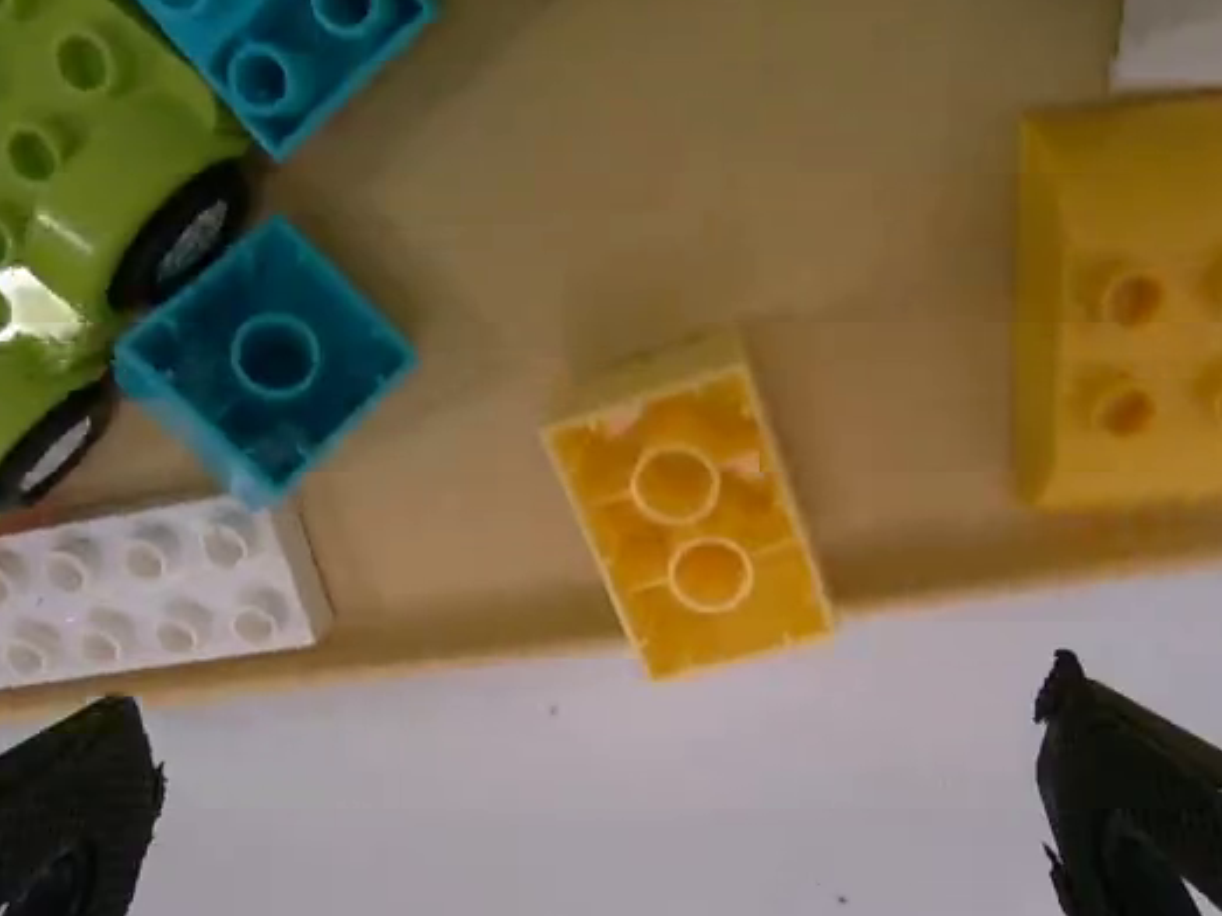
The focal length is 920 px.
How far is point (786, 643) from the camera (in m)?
0.14
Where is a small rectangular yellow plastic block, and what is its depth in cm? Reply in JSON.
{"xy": [690, 519], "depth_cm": 13.9}
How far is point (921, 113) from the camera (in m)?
0.14
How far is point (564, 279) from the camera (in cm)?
15.1
